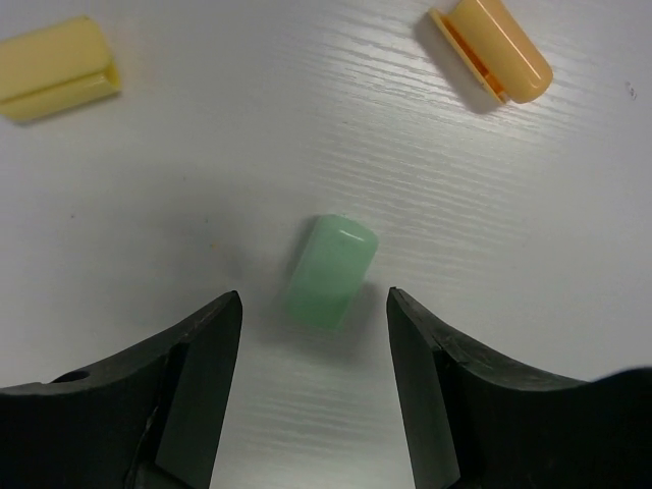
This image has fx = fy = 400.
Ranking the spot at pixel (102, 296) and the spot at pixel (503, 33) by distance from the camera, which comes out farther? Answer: the spot at pixel (102, 296)
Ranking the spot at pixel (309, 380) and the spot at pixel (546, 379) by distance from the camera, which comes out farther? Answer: the spot at pixel (309, 380)
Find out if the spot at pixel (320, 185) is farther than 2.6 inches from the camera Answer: yes
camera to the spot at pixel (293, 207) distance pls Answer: ~5.9 inches
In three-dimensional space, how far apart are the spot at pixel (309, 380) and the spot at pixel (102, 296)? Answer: ~3.5 inches
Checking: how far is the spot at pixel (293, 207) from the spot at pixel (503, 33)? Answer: ~3.5 inches
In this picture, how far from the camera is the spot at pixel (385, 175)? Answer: ~5.9 inches
